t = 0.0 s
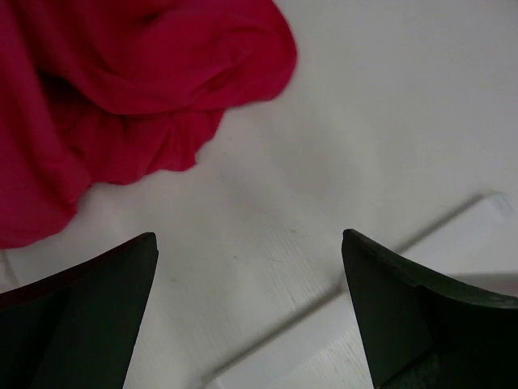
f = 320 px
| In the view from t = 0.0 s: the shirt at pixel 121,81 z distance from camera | 25.7 cm |
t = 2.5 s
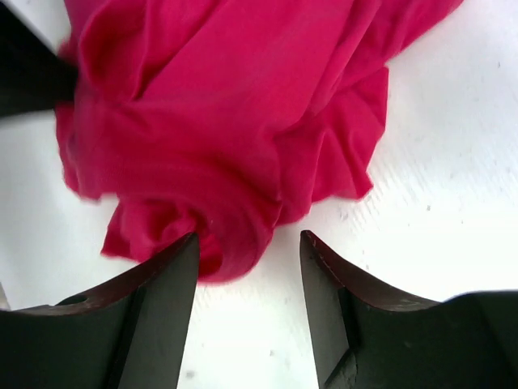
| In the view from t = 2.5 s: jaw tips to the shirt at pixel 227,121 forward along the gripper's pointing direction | 5.8 cm |
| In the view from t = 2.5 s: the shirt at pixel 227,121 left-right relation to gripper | left |
